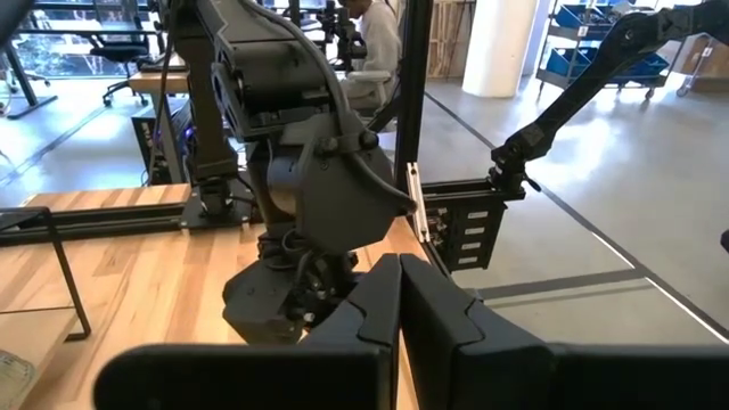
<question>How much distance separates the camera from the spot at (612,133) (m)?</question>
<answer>3.767 m</answer>
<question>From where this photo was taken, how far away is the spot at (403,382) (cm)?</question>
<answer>44.7 cm</answer>
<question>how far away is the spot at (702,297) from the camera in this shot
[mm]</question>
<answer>1792 mm</answer>
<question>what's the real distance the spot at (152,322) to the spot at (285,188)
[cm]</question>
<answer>40.8 cm</answer>
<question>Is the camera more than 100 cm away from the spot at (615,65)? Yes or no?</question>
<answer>No</answer>
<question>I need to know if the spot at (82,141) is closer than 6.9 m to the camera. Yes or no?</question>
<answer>Yes</answer>
